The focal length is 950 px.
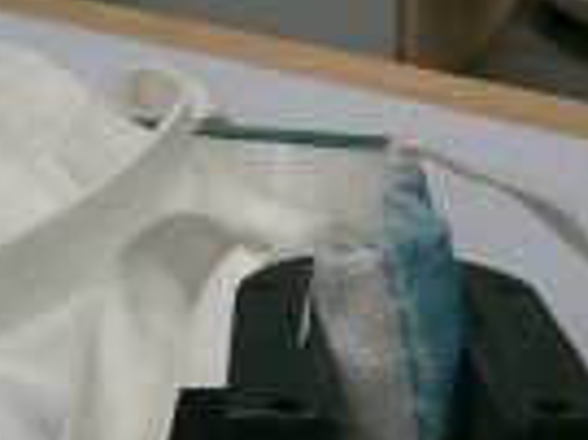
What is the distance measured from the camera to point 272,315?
9.3cm

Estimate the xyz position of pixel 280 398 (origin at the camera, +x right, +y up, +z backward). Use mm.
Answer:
(-1, -15, -78)

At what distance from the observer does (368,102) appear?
525 mm

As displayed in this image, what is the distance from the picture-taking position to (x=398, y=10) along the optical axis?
1.633 m

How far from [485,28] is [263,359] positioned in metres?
1.963

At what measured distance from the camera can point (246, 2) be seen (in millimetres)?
1756

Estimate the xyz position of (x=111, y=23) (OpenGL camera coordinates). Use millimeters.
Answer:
(-126, 134, -661)

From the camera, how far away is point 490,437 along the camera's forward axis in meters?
0.081

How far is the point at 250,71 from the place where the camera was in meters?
0.564

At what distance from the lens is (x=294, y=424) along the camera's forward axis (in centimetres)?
7.6

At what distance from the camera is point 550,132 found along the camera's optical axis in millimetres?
492
